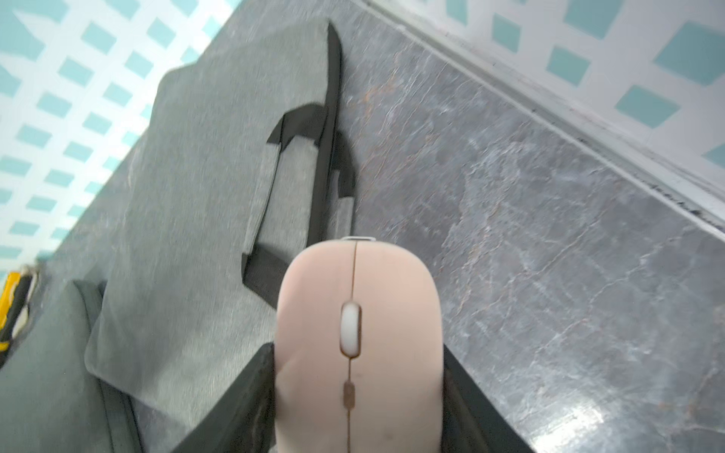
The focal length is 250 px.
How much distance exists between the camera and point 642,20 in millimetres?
137

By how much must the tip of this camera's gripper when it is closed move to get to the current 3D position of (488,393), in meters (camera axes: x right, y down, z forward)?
(0.092, 0.062, 0.083)

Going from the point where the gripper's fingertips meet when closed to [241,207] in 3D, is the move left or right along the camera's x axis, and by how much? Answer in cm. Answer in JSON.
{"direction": "left", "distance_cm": 12.1}

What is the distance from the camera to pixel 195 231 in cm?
28.6

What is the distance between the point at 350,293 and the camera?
0.079 meters

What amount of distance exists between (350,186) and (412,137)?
7.3 centimetres

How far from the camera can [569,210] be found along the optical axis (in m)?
0.182

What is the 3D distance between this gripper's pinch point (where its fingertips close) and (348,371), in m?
0.023

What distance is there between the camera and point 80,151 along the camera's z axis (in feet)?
1.482

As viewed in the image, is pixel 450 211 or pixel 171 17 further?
pixel 171 17

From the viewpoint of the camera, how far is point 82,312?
0.353 metres

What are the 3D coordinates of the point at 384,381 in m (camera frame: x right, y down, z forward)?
(0.008, 0.044, 0.074)

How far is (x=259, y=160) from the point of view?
26.9 cm

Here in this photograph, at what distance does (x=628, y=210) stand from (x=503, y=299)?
0.097 metres

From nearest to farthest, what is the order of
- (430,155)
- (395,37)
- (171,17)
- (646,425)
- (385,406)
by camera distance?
1. (385,406)
2. (646,425)
3. (430,155)
4. (395,37)
5. (171,17)

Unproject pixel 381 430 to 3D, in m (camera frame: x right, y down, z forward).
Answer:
(0.007, 0.056, 0.072)

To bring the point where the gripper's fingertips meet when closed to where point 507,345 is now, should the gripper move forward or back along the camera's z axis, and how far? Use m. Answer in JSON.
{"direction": "forward", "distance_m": 0.084}

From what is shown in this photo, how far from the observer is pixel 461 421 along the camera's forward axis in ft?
0.222

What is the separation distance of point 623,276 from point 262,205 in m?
0.284

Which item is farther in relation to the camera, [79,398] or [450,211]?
[79,398]

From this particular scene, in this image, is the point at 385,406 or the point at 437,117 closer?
the point at 385,406

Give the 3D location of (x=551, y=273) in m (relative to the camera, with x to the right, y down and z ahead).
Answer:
(0.137, 0.034, 0.178)

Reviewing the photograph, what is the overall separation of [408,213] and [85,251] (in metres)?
0.562

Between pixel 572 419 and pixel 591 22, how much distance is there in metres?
0.231

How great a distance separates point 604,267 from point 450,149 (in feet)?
0.438

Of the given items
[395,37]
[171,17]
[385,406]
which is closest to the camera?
[385,406]

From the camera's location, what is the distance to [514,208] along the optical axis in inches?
7.72
